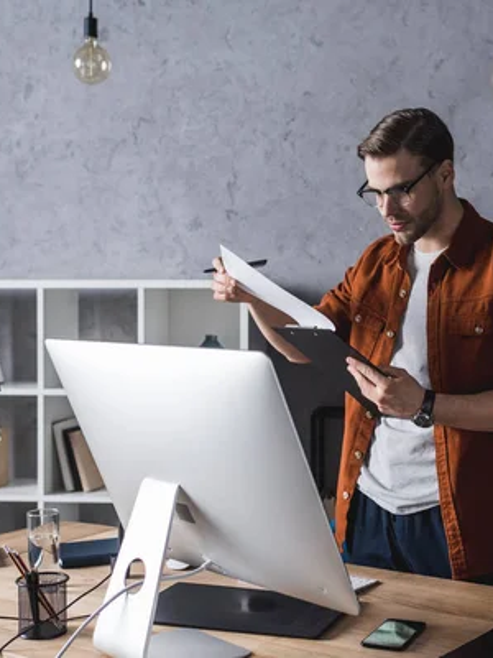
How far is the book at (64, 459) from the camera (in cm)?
353.3
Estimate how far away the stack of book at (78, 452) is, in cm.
353.5
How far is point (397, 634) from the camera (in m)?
1.513
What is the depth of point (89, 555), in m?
1.987
